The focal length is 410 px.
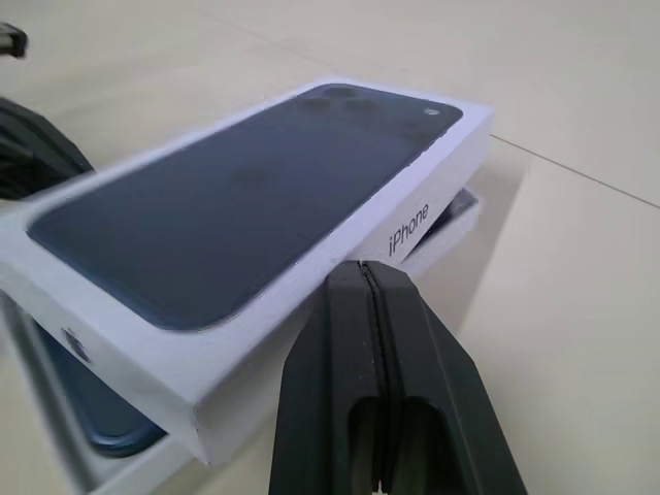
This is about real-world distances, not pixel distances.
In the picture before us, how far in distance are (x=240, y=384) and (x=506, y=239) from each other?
0.135 meters

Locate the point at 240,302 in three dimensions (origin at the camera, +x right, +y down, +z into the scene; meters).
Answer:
(-0.018, 0.012, 0.088)

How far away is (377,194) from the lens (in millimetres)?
119

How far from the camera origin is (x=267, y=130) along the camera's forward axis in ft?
0.520

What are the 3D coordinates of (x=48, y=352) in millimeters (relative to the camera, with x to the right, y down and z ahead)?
(-85, 32, 124)

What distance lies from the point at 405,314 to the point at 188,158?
0.332 feet

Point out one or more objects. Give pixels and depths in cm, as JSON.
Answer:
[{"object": "phone", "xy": [98, 431], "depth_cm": 10.5}]

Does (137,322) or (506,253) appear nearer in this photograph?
(137,322)

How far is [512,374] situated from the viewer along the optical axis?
0.434ft

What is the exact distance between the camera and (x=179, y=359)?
0.078 m

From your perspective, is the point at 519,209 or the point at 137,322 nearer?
the point at 137,322

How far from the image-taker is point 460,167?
0.149 meters

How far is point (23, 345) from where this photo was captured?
0.415 ft

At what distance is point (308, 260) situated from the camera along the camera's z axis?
98mm

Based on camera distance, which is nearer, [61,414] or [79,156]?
[61,414]

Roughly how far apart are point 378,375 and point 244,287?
4.0 cm

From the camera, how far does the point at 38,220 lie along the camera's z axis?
0.112 metres
